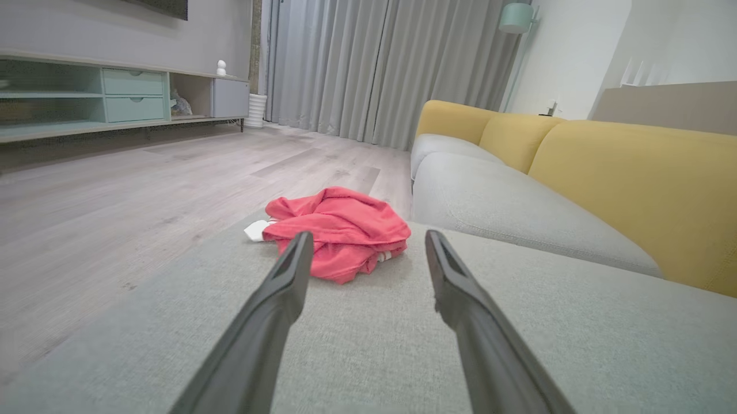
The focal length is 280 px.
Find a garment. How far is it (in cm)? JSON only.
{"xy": [339, 230], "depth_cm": 31.2}
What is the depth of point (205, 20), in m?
2.343
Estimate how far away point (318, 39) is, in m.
3.281
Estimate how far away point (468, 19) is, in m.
3.025
